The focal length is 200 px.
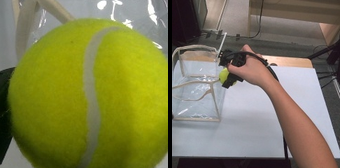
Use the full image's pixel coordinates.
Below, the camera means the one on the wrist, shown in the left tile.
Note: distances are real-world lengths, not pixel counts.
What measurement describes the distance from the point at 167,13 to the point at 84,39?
0.288m

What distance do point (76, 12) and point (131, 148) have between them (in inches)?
10.99

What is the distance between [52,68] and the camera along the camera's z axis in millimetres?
68

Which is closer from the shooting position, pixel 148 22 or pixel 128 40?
pixel 128 40

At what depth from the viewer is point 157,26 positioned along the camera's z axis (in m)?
0.313

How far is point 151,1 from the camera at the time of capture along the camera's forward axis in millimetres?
313

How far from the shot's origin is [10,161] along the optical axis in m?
0.297

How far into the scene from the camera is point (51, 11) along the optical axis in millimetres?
103

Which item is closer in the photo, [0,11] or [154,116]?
[154,116]

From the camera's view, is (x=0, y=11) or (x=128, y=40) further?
(x=0, y=11)

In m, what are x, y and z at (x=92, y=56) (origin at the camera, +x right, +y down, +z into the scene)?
(0.003, -0.009, 0.068)

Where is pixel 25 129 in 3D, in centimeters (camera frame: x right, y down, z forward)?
(-2.1, 1.6, 6.9)

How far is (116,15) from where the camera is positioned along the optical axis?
31.1 centimetres

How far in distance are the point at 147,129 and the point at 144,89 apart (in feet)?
0.043

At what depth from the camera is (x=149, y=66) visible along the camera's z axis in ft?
0.236

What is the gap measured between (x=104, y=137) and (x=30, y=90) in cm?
2.9

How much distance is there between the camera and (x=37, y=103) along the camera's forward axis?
66mm
